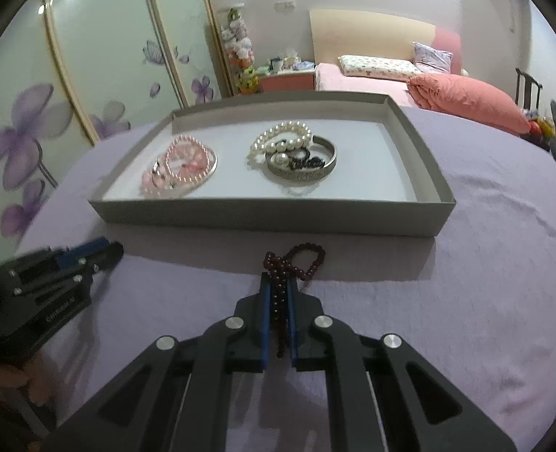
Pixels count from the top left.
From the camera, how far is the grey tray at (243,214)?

Roughly 15 cm.

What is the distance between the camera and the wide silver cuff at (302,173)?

Roughly 18 cm.

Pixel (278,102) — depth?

Roughly 27 cm.

